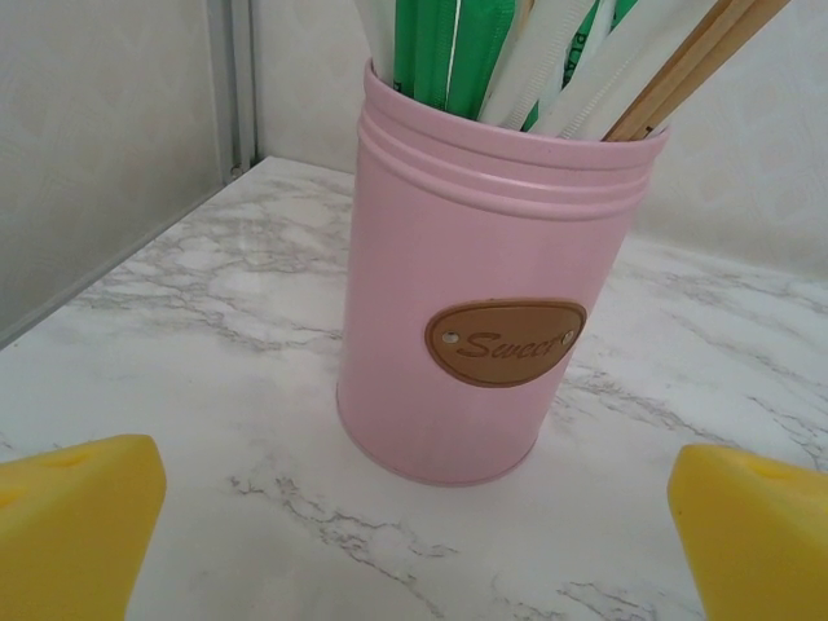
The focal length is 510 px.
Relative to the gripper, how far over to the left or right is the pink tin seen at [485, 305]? 2 centimetres right
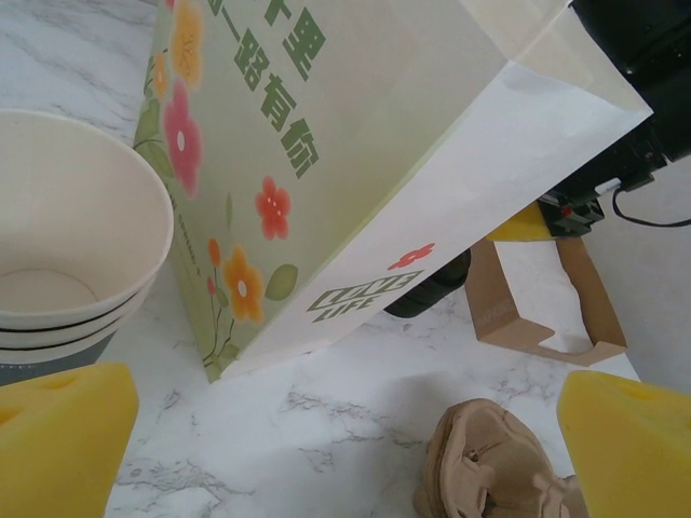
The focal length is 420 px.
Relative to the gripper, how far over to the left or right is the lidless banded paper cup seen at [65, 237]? 14 centimetres left
